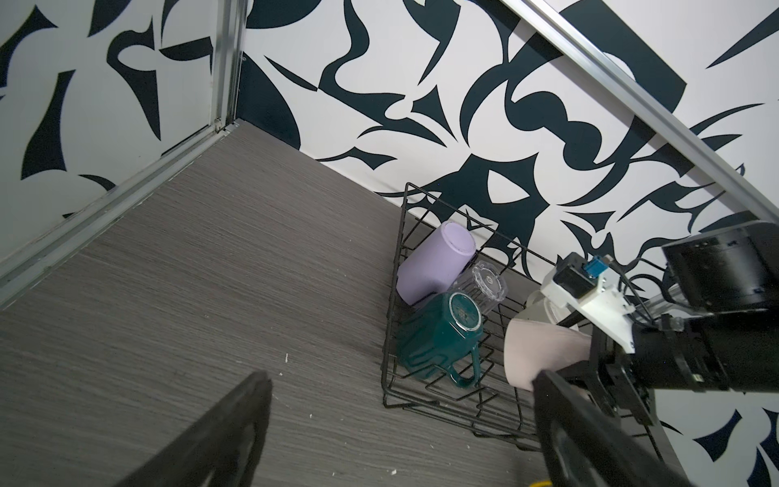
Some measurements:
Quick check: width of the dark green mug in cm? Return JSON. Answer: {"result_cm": 10}
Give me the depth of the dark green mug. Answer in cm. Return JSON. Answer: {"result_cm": 32}
